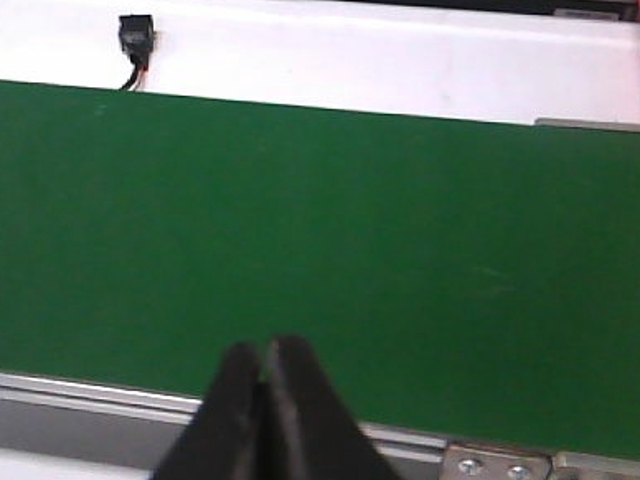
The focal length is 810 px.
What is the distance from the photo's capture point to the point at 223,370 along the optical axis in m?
0.10

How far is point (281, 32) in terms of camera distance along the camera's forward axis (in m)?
0.51

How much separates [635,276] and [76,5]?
38.7 cm

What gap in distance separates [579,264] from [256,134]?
0.14 meters

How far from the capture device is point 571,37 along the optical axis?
0.50 m

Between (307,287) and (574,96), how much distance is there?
0.24 m

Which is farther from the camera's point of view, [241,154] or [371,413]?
[241,154]

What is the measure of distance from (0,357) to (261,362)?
215 mm

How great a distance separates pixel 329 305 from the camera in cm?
30.6

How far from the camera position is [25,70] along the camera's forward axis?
486mm

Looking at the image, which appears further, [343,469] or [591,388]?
[591,388]

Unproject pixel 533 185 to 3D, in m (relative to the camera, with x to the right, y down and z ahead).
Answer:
(0.087, -0.023, 0.340)

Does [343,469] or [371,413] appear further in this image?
[371,413]

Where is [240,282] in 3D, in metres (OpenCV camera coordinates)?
(-0.031, 0.016, 0.311)

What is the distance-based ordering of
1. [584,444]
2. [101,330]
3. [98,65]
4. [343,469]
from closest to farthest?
[343,469], [584,444], [101,330], [98,65]

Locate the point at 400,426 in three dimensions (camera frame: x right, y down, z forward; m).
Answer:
(0.026, 0.061, 0.278)

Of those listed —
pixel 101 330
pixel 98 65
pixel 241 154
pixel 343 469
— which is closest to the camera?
pixel 343 469

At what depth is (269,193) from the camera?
33.7 centimetres

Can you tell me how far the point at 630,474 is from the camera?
268 mm

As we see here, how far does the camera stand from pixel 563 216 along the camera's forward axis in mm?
331

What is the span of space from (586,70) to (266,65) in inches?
7.40

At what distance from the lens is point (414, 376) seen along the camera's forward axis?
0.29m
